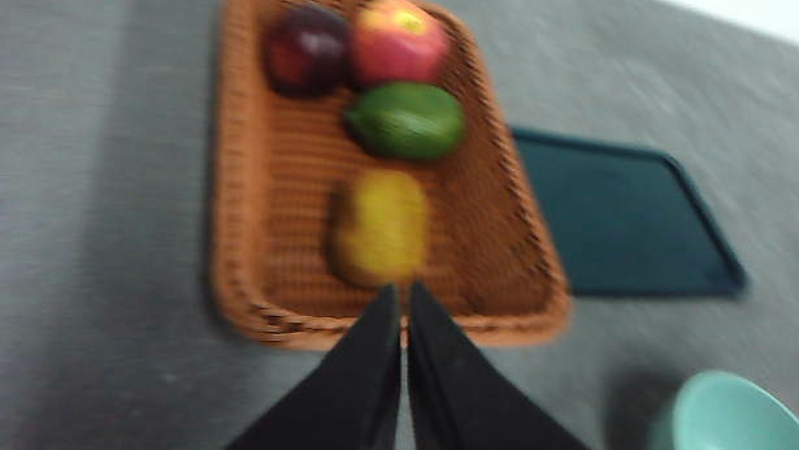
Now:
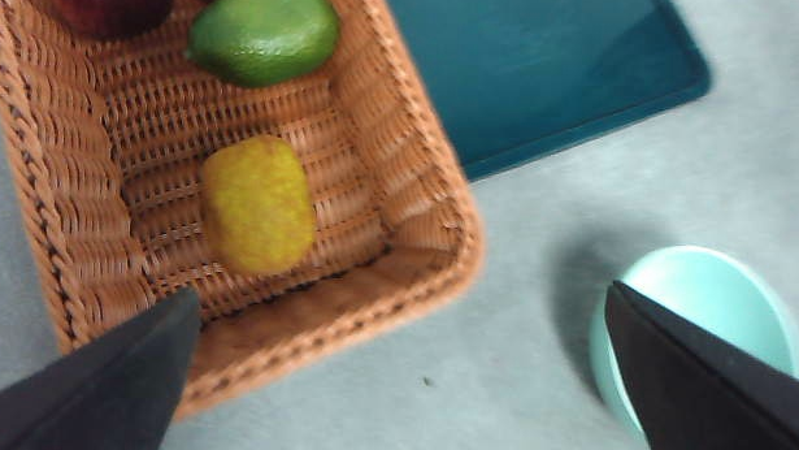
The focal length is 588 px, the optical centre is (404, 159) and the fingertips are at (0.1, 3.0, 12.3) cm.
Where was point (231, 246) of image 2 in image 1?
[360, 239]
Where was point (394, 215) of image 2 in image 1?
[479, 286]
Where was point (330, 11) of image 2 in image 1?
[462, 115]
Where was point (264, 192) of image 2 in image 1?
[398, 206]
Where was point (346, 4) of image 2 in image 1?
[472, 117]
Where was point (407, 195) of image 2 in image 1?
[497, 265]
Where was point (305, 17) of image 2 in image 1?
[446, 110]
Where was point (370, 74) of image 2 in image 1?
[481, 168]
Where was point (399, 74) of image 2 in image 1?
[509, 168]
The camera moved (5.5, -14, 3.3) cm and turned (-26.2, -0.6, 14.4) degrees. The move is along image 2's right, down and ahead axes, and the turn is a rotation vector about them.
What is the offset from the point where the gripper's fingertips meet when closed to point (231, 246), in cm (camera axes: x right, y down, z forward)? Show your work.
Match in image 1: (360, 239)
Lens distortion: small
Without the rotation = (360, 239) rotated by (26.2, 0.6, -14.4) degrees = (352, -26)
Parallax in y = -26 - 246 = -272 px
Pixels from centre = -26 - 159 = -185 px
Depth = (focal length × move down - pixels from centre × move ahead) / parallax = (588 × (-14) - (-185) × 3.3) / (-272) = (-8232 - (-610.5)) / (-272) = -7621.5 / (-272) = 28.0 cm
Right of the camera = (x - centre x) × depth / focal length = (231 - 404) × 28.0 / 588 = -8.2 cm
Down from the camera = (y - centre y) × depth / focal length = (246 - 159) × 28.0 / 588 = 4.1 cm
Offset = (right, down, depth) - fingertips = (-8.2, 4.1, 28.0) - (0.1, 3.0, 12.3) = (-8.3, 1.1, 15.7) cm
If I closed now, would that point be between the fingertips? no
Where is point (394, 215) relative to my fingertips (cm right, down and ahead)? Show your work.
Match in image 1: (479, 286)
Lens distortion: small
Without the rotation = (479, 286) rotated by (26.2, 0.6, -14.4) degrees = (482, -9)
Parallax in y = -9 - 215 = -224 px
Pixels from centre = -9 - 159 = -168 px
Depth = (focal length × move down - pixels from centre × move ahead) / parallax = (588 × (-14) - (-168) × 3.3) / (-224) = (-8232 - (-554.4)) / (-224) = -7677.6 / (-224) = 34.3 cm
Right of the camera = (x - centre x) × depth / focal length = (394 - 404) × 34.3 / 588 = -0.6 cm
Down from the camera = (y - centre y) × depth / focal length = (215 - 159) × 34.3 / 588 = 3.3 cm
Offset = (right, down, depth) - fingertips = (-0.6, 3.3, 34.3) - (0.1, 3.0, 12.3) = (-0.7, 0.3, 22.0) cm
If I closed now, would that point be between the fingertips? no
